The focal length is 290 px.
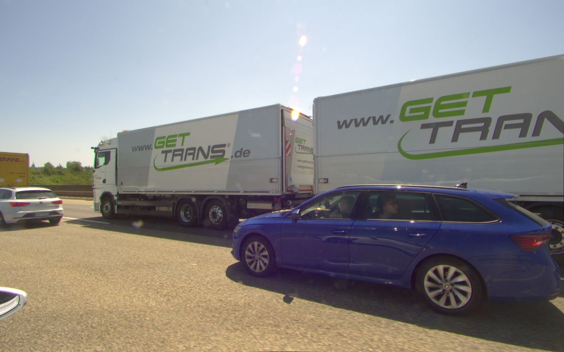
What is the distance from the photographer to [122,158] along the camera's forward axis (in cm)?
1214

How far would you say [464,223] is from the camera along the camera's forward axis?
10.7ft

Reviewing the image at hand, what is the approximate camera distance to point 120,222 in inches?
452

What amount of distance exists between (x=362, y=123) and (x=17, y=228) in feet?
38.9

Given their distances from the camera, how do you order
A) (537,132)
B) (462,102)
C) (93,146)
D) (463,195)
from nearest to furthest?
(463,195), (537,132), (462,102), (93,146)

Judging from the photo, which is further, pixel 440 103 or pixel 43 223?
pixel 43 223

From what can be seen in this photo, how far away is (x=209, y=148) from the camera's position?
9.54m

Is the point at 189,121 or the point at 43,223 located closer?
the point at 189,121

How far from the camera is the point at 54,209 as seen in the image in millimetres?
10731

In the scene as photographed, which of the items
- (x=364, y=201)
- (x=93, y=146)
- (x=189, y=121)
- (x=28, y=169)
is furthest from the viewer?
(x=28, y=169)

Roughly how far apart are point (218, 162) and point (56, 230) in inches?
229

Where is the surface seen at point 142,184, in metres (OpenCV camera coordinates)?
(-5.51, 0.10, 11.33)

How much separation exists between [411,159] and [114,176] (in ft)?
39.0

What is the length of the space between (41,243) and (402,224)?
8663 mm

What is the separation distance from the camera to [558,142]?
199 inches

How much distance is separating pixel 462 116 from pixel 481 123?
13.7 inches

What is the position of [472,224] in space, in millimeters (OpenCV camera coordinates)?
(2171, 474, 3287)

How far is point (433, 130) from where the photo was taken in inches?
239

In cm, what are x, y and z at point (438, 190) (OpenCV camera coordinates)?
(197, 11, 364)

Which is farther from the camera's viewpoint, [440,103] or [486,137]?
[440,103]

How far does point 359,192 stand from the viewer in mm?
4078

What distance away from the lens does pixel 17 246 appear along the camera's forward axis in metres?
6.98

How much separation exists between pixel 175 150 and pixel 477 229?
376 inches
